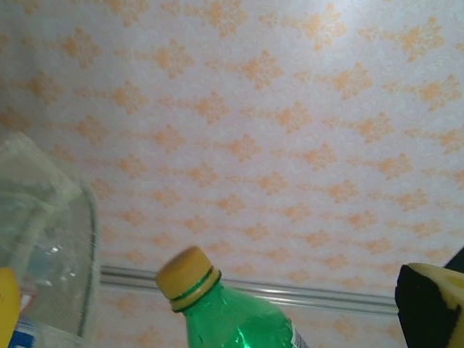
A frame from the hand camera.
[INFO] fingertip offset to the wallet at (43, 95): not visible
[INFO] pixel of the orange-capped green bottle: (238, 326)
